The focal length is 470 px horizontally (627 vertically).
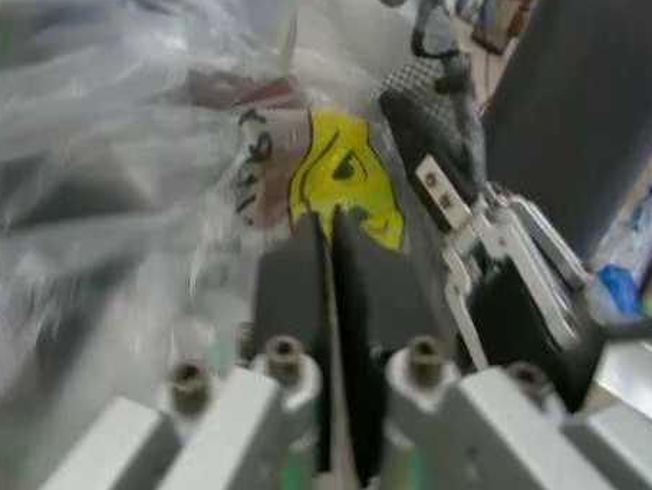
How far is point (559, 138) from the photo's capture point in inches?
27.02

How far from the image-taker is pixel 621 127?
64.4 centimetres

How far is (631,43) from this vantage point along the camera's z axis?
615 millimetres

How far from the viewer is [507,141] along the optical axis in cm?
74.3

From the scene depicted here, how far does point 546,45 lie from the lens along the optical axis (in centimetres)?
68.6

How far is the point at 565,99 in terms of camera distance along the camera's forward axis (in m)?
0.673

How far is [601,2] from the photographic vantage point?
62.9cm

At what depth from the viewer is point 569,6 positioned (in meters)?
0.658
